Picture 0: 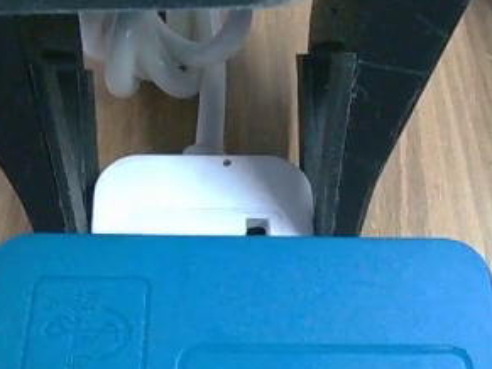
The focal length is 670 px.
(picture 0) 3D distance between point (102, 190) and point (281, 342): 8.2 centimeters.
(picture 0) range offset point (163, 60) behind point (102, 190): 3.7 centimeters.
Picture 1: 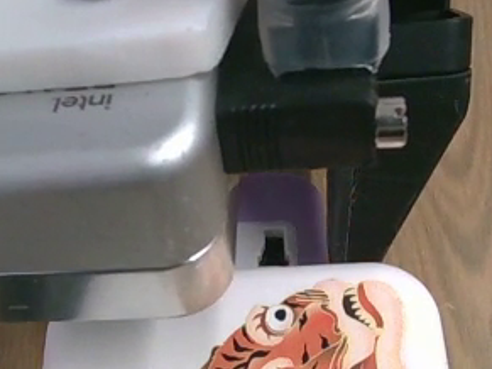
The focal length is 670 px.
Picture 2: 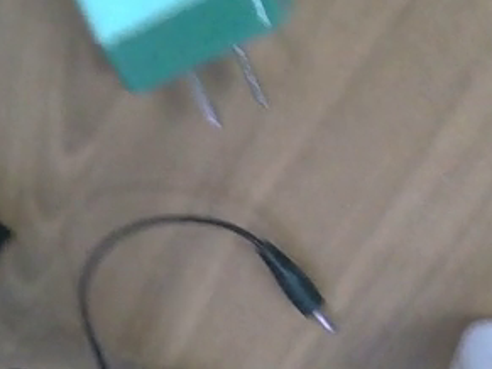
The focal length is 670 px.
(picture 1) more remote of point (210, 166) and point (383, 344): Point (383, 344).
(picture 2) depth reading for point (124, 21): 14.7 centimeters.
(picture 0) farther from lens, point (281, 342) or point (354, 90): Point (354, 90).
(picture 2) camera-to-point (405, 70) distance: 16.6 centimeters.
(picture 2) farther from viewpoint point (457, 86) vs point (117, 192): Point (117, 192).
